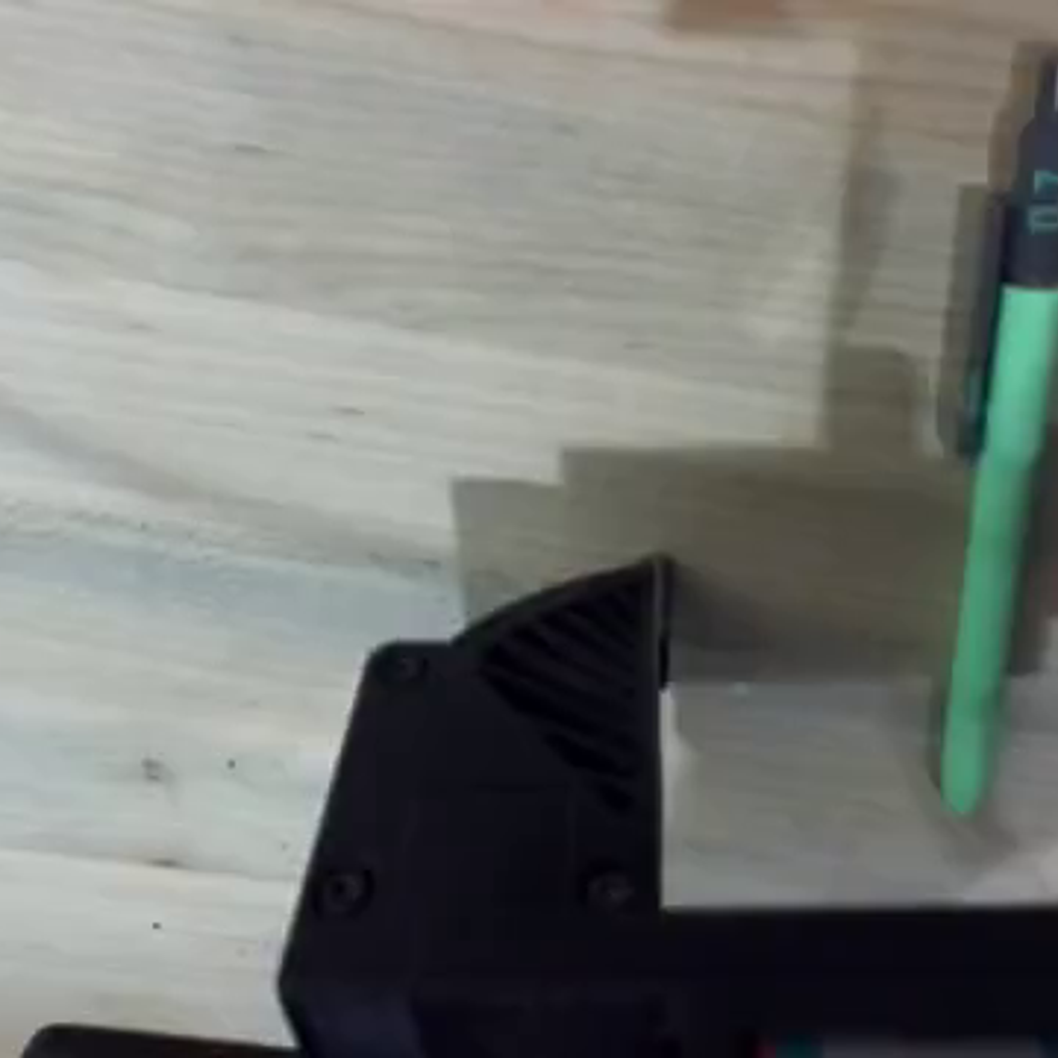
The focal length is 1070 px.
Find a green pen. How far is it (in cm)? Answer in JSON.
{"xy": [1012, 380], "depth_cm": 18.4}
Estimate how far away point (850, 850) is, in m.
0.240
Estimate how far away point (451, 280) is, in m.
0.186
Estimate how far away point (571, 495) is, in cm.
20.4
